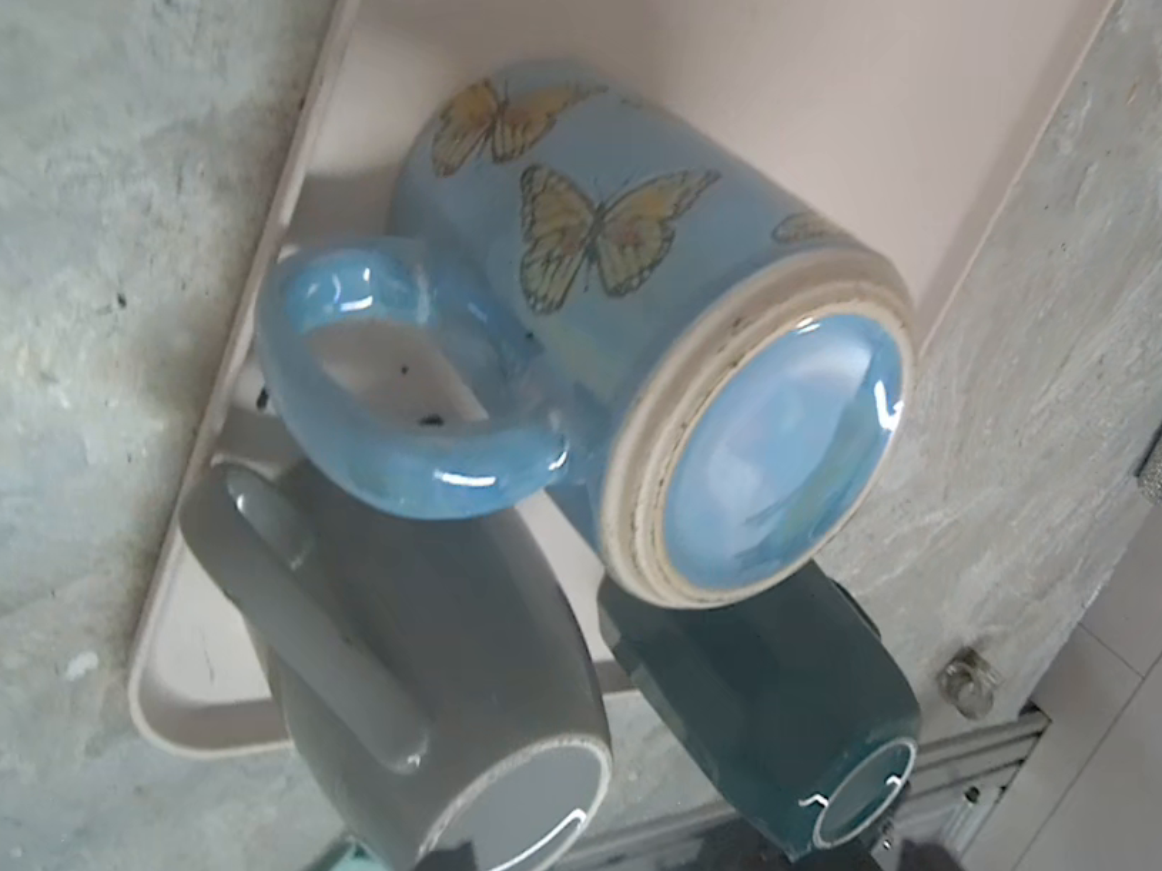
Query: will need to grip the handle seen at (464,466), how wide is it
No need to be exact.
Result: 0.05m.
